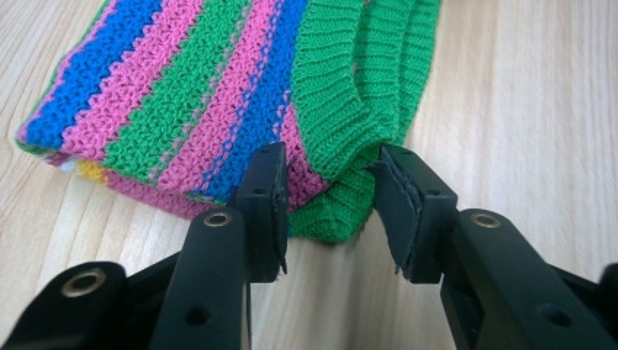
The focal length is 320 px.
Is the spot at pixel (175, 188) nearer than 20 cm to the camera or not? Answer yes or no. Yes.
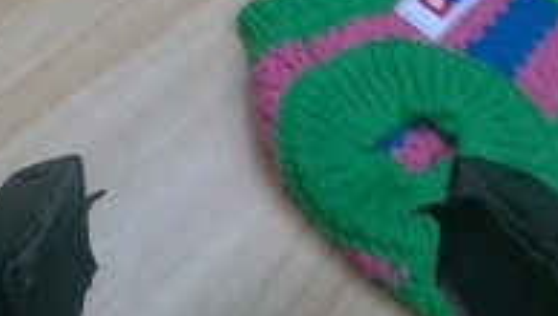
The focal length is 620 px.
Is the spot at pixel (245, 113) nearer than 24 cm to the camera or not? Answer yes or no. Yes.
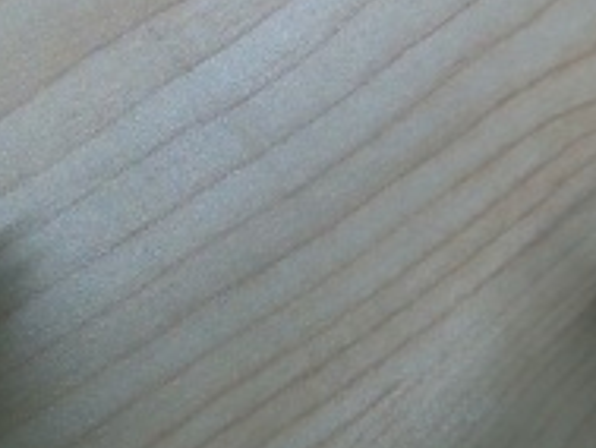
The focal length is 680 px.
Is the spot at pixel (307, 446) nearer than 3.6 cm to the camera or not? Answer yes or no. No.
